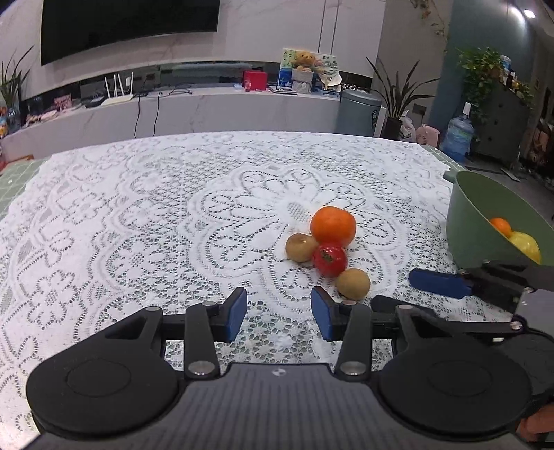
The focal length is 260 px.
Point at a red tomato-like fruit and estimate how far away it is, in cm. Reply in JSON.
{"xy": [330, 259], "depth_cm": 20.6}
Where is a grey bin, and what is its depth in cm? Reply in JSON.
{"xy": [358, 111], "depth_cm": 136.0}
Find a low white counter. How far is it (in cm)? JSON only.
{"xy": [208, 107], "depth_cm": 134.5}
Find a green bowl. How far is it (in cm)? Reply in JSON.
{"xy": [466, 222], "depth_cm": 21.1}
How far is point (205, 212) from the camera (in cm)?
28.1
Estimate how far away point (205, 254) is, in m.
0.23
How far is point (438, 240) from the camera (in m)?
0.29
